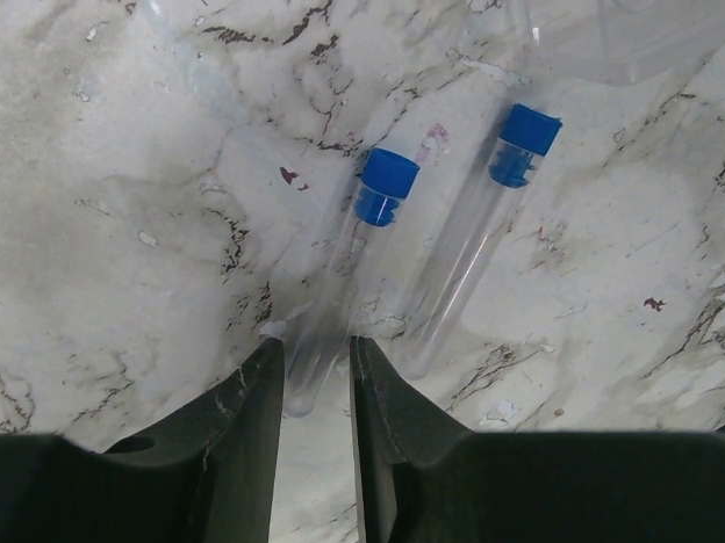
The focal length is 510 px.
Operator: At what distance from the camera does the blue-capped tube @ (488, 202) appear, in inches?
Robot: That's 5.6 inches.
Operator: How long is the blue cap @ (529, 132) please, in inches?
Robot: That's around 0.5 inches.
Operator: How far is the blue cap @ (529, 132) from where the picture was taken, in inches?
Robot: 4.8 inches or so.
